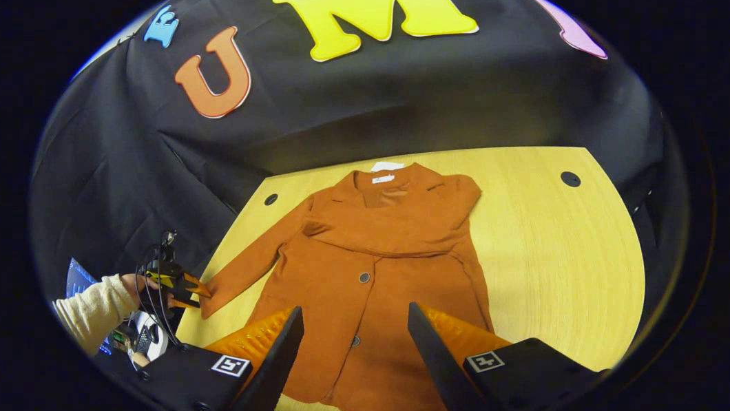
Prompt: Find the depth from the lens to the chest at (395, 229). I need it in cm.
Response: Approx. 39.0 cm.

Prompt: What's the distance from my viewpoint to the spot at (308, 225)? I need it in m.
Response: Approx. 0.469 m.

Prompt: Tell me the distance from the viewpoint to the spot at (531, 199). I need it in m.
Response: Approx. 0.354 m.

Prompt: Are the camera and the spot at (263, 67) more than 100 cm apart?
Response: No.

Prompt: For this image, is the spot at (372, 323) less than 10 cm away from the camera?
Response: No.

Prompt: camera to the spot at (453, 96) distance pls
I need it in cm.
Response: Approx. 40.6 cm.

